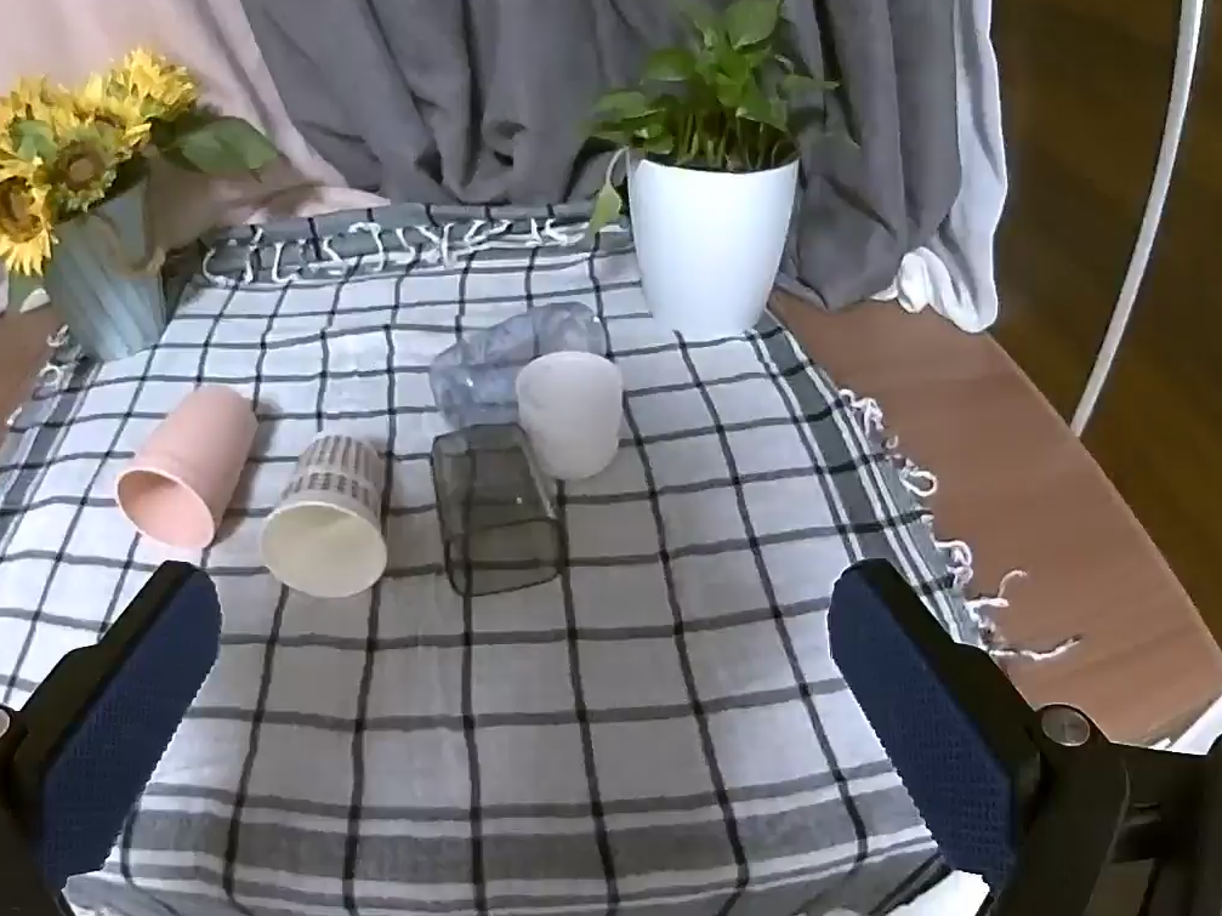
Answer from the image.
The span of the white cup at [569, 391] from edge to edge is 6.5 cm.
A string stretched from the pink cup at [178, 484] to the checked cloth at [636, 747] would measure 33.0 cm.
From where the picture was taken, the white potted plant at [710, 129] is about 55.9 cm away.
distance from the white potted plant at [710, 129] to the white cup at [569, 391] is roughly 24.7 cm
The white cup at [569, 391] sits 47.7 cm from the camera.
